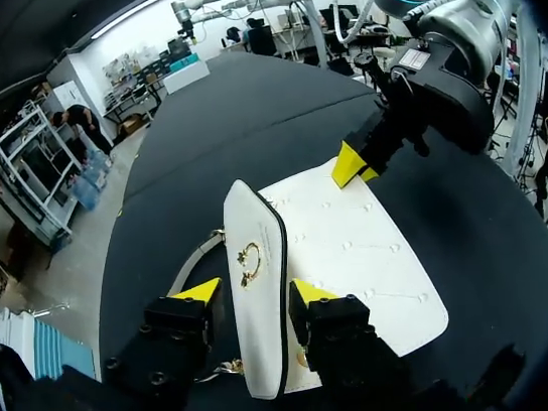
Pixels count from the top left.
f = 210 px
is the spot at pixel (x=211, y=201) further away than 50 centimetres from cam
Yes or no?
No
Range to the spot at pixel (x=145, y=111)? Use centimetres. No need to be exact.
About 403 centimetres
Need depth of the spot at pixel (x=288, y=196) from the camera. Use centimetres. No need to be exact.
About 21 centimetres
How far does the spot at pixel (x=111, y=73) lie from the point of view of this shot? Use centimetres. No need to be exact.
About 326 centimetres
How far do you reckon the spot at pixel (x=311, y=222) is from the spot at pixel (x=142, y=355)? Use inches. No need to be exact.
About 6 inches
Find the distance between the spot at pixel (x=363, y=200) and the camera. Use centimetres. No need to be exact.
About 18 centimetres
